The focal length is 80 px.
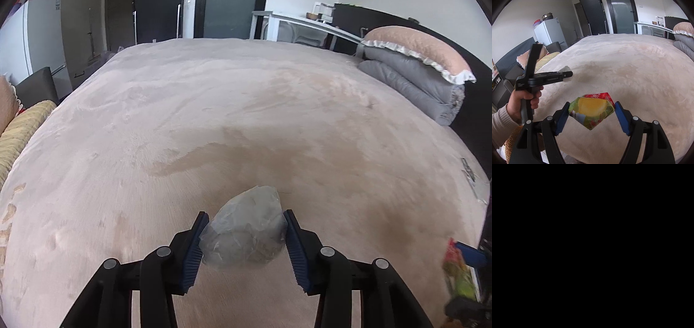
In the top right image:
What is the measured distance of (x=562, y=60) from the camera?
0.562 metres

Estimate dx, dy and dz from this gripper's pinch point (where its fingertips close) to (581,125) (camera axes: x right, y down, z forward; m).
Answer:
(-0.027, 0.068, 0.046)

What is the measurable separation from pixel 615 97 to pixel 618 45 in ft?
1.533

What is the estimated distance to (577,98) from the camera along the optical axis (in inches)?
4.43

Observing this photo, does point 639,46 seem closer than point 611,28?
Yes

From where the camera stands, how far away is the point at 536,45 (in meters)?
0.129

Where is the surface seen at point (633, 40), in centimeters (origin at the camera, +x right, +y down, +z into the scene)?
(40.9, -43.7, 60.2)

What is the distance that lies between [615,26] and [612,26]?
78 mm

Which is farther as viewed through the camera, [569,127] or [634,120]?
[569,127]

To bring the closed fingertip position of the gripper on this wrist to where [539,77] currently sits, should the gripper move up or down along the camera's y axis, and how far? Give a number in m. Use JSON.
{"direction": "up", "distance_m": 0.050}

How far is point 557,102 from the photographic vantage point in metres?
0.251

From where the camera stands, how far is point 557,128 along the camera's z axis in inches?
2.49

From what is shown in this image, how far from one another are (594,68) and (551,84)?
223 millimetres

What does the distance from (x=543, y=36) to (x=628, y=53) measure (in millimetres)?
1852

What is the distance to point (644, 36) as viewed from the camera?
2.387 ft

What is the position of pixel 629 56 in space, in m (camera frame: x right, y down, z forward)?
(0.206, -0.148, 0.373)

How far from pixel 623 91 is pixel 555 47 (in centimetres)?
164.5

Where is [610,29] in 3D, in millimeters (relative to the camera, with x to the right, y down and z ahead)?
(489, -1423, 1638)

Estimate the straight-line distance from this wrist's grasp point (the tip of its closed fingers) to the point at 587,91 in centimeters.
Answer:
13.2

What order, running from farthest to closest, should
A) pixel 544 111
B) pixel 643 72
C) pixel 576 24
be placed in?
pixel 576 24
pixel 643 72
pixel 544 111

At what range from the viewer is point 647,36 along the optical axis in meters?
0.763

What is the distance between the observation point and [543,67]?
0.588 meters

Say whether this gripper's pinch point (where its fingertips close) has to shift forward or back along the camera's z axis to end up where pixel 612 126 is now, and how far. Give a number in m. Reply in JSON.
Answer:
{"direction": "forward", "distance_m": 0.029}

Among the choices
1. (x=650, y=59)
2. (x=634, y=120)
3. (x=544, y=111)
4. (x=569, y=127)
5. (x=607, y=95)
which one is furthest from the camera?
(x=650, y=59)

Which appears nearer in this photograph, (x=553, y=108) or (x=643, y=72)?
(x=553, y=108)

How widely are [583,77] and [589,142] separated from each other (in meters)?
0.250

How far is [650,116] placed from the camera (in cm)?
14.3
